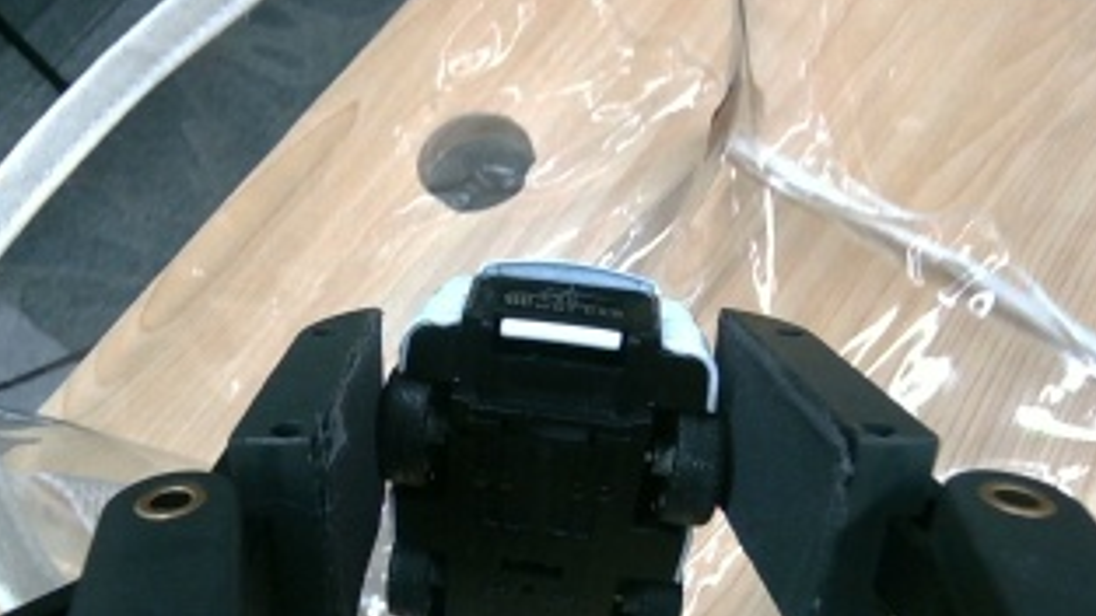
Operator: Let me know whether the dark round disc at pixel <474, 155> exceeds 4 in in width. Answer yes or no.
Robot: No.
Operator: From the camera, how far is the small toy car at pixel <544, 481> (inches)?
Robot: The small toy car at pixel <544, 481> sits about 4.0 in away.
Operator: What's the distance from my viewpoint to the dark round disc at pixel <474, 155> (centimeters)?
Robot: That's 32.8 cm.
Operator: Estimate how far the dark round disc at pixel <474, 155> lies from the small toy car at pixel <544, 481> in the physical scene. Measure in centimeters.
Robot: I get 25.3 cm.
